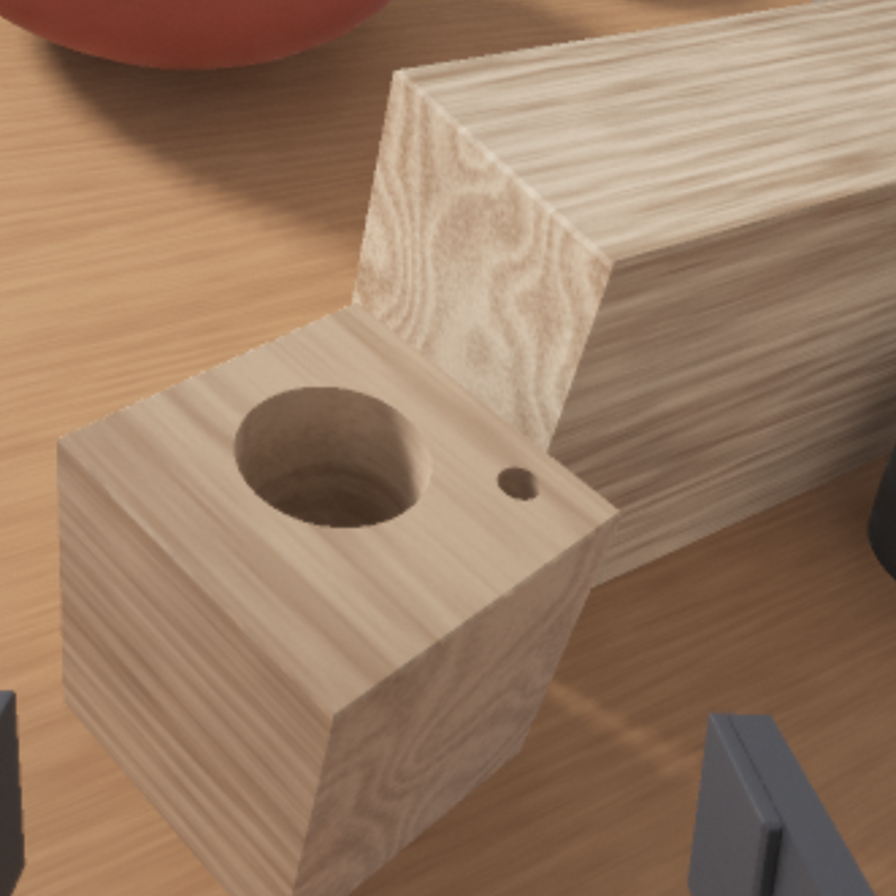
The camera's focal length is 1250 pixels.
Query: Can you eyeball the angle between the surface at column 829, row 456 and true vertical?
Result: 0°
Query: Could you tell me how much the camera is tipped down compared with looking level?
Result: 43°
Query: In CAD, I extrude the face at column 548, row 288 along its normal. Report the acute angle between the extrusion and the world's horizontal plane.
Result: 0°
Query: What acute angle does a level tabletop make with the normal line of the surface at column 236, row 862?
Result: 0°
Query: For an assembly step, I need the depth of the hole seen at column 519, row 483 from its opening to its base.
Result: 0.2 inches
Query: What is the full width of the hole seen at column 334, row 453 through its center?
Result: 1.2 inches
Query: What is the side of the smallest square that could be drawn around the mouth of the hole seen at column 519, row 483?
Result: 0.3 inches
